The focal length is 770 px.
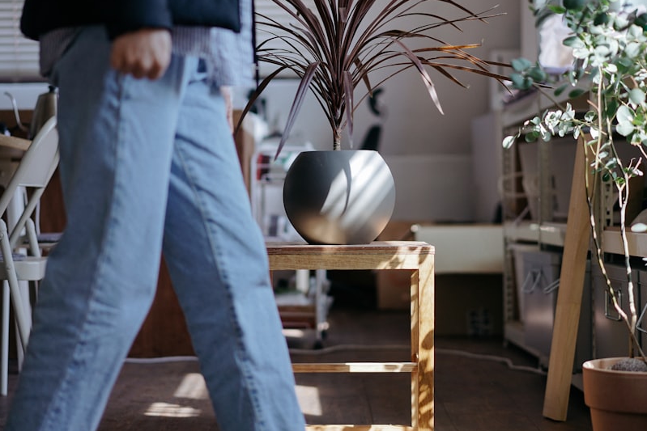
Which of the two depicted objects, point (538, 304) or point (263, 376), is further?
point (538, 304)

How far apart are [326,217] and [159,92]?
2.06ft

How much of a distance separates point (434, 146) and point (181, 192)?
12.8 feet

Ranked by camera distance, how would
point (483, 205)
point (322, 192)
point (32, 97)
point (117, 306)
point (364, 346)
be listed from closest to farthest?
point (117, 306) < point (322, 192) < point (364, 346) < point (32, 97) < point (483, 205)

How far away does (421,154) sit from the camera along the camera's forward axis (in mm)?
4887

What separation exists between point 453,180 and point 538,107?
7.41ft

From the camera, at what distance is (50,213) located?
117 inches

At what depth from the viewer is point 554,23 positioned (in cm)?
299

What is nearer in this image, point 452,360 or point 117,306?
point 117,306

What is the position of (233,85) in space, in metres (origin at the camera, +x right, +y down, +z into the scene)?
(-0.13, -0.19, 1.12)

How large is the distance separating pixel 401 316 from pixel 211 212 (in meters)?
3.09

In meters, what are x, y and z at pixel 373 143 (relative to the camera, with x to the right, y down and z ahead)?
(0.30, -0.43, 4.60)

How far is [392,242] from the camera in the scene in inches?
68.1

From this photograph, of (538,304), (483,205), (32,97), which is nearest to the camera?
(538,304)

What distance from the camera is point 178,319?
2856 millimetres

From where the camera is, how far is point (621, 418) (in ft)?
4.26

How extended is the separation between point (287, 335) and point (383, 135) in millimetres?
1969

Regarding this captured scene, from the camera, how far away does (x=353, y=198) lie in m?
1.60

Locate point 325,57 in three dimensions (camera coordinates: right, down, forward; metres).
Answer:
(0.00, -0.35, 1.67)

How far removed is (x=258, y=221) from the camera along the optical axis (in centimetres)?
384

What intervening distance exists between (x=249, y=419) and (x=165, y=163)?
0.38 m

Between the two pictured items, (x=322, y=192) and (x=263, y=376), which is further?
(x=322, y=192)

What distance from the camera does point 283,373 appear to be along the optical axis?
44.5 inches
